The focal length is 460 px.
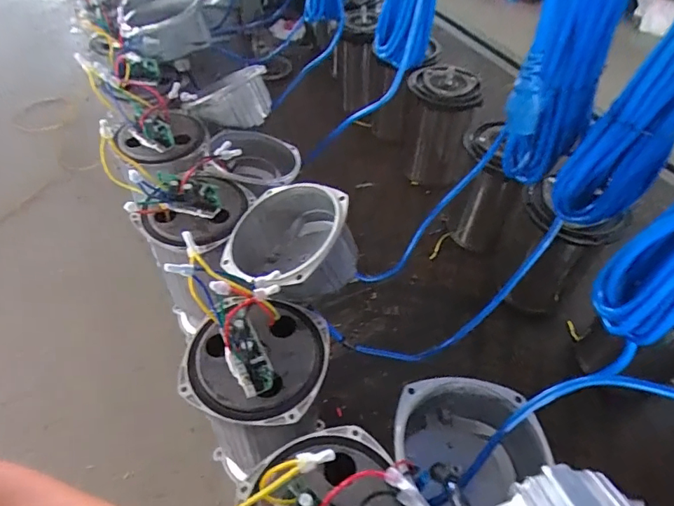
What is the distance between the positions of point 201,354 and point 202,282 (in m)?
0.070

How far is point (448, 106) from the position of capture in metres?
0.851

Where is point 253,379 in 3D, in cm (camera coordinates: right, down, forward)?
(-7.6, 11.5, 42.0)

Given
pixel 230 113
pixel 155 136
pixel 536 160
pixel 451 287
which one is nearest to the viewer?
pixel 536 160

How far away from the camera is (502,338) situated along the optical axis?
74.1cm

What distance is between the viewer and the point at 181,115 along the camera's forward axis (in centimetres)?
72.0

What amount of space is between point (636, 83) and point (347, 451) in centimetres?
36.8

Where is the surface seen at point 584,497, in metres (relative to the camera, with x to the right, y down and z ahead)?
(0.137, 0.135, 0.254)

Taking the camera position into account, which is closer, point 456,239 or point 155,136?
point 155,136

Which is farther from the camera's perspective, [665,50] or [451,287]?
[451,287]

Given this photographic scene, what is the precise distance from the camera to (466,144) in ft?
2.498

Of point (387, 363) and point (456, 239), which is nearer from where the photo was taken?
point (387, 363)

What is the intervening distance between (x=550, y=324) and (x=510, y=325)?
66 millimetres

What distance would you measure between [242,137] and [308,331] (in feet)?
1.262

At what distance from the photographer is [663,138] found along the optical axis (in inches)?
14.72

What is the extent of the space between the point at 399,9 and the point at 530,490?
56.1 centimetres

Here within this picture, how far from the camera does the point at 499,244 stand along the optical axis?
2.722 ft

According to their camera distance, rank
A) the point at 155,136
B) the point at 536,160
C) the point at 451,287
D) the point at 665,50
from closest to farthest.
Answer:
the point at 665,50 → the point at 536,160 → the point at 155,136 → the point at 451,287

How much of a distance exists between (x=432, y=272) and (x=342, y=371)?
250 mm

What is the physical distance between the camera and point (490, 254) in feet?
2.774

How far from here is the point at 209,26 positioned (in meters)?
1.092

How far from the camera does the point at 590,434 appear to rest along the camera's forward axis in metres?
0.641

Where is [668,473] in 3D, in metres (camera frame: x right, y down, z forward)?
(0.496, 0.329, 0.689)
